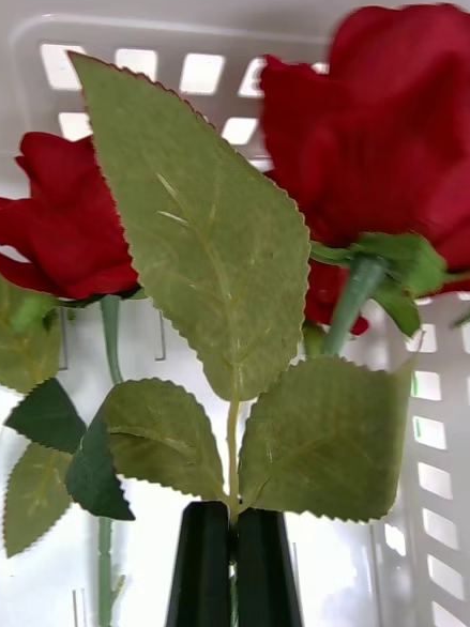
Range to the point at (438,508)? Give it in mm. Leave out the unit. -> 222
i need the depth for the point at (214,180)
Give it in mm. Leave out the unit. -> 95
Which is more close to camera, the point at (232,30) or the point at (350,579)? -> point at (232,30)
In this image, which is closer: the point at (12,239) or the point at (121,538)? -> point at (12,239)
Say the depth of the point at (205,52). Give it in mm. Leave out the unit. -> 147
How distant is the point at (438,508) from the point at (12,239)? Give it in mm. Leave out the unit. -> 238
